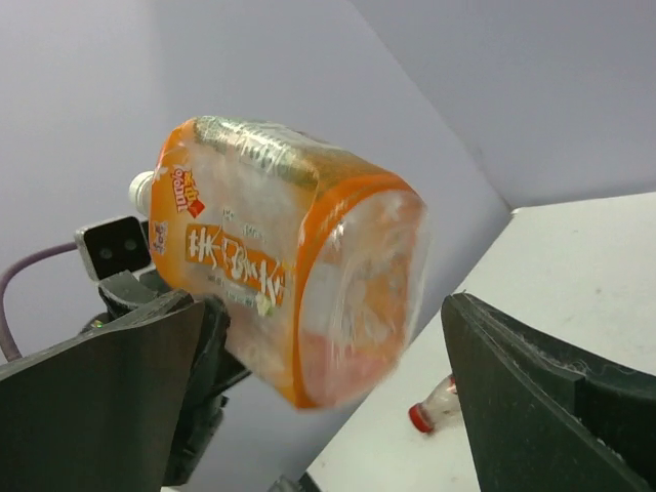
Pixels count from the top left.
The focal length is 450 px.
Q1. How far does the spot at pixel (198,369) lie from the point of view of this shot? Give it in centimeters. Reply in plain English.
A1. Around 22.9 cm.

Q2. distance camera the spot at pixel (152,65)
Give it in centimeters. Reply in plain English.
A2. Close to 74.1 cm.

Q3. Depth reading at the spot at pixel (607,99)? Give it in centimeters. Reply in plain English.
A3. About 68.0 cm from the camera.

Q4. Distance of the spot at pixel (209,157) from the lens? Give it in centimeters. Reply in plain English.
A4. I'd estimate 20.3 cm.

